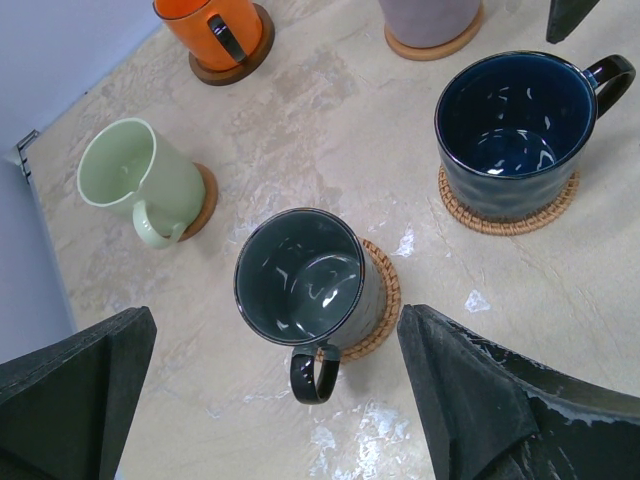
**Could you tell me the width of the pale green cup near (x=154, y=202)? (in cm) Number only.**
7.6

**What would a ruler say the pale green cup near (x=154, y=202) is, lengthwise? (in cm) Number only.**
11.6

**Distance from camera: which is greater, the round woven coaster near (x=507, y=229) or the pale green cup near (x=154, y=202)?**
pale green cup

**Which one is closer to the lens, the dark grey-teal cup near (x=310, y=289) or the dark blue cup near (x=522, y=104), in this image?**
dark blue cup

